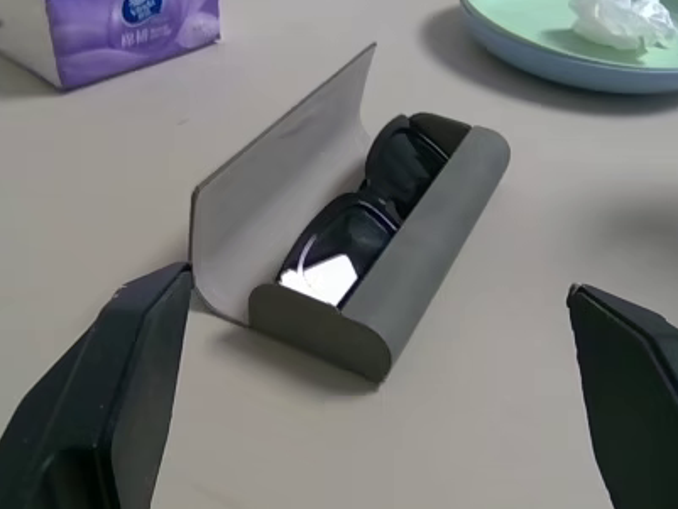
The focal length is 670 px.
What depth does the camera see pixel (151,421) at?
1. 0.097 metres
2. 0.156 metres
1.

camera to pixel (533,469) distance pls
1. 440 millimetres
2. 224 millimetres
2.

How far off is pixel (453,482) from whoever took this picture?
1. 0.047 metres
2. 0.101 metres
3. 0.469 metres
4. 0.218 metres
4.

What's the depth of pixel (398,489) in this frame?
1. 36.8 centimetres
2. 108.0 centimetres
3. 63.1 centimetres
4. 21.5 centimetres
4.

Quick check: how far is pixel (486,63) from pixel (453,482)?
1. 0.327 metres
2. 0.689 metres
1.

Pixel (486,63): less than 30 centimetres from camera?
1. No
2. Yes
1.

